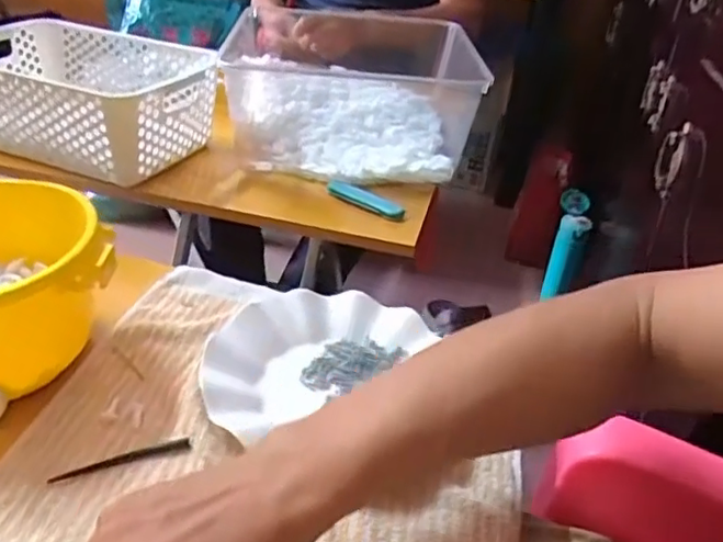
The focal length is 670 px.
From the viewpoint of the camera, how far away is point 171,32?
155.1 cm

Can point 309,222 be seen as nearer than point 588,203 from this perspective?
Yes

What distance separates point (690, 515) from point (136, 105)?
0.608 metres

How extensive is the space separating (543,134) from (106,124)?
1.221 m

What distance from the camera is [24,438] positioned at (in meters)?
0.430

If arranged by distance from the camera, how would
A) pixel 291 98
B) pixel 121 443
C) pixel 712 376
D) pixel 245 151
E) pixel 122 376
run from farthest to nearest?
pixel 291 98 → pixel 245 151 → pixel 122 376 → pixel 121 443 → pixel 712 376

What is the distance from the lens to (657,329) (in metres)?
0.365

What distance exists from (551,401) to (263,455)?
165 mm

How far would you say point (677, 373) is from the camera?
1.203 feet

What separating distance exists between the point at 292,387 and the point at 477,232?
1.115 meters

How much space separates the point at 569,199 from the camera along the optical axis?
1.528 m

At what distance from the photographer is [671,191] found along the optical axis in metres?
0.802

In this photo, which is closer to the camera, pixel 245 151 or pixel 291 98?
pixel 245 151

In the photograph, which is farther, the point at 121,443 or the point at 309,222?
the point at 309,222

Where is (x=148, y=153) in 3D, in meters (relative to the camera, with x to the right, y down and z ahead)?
(-0.240, -0.133, 0.738)

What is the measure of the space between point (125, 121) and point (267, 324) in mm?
309

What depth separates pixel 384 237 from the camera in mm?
716

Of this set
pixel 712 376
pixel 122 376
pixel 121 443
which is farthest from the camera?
pixel 122 376

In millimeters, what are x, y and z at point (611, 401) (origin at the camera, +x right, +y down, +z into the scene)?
(139, 72, 380)

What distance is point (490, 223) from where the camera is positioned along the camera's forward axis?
1565 millimetres

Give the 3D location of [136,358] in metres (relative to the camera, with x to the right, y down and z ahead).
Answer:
(-0.171, 0.066, 0.500)

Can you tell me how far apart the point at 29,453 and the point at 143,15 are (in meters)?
1.263

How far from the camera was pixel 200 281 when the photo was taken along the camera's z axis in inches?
23.54
